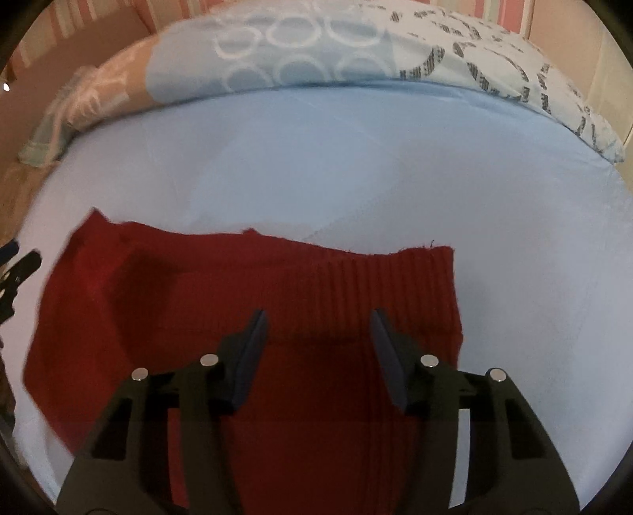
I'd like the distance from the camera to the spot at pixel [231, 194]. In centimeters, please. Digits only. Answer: 22.9
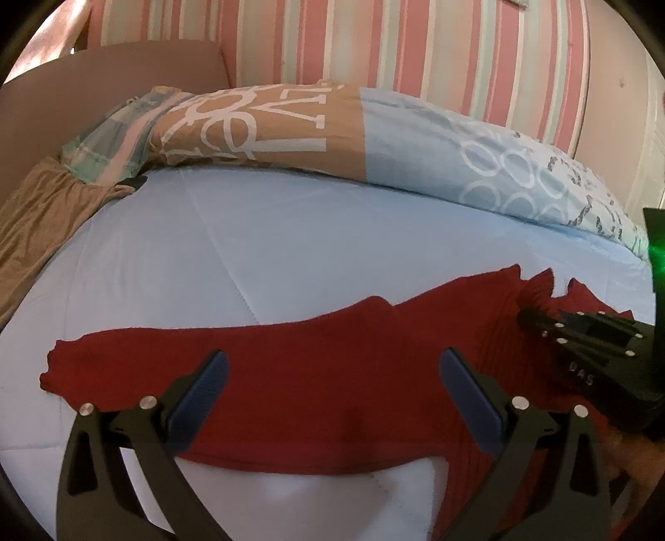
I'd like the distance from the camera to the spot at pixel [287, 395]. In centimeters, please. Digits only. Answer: 17.1
